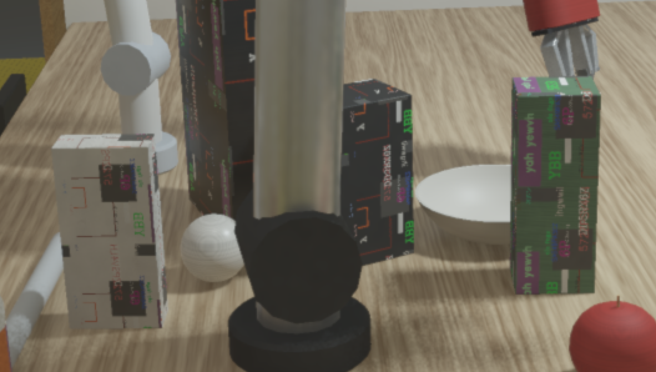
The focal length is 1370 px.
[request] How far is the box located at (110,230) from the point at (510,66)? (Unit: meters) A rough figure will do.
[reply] 1.0
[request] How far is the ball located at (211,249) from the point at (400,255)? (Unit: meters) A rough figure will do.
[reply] 0.2
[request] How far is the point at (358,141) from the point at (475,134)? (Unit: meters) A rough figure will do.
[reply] 0.5
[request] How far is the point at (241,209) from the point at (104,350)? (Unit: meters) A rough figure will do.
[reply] 0.2
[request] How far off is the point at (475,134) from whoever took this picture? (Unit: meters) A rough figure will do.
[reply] 1.8
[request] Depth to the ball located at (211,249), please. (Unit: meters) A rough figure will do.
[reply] 1.3
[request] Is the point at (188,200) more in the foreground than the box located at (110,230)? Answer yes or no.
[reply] No
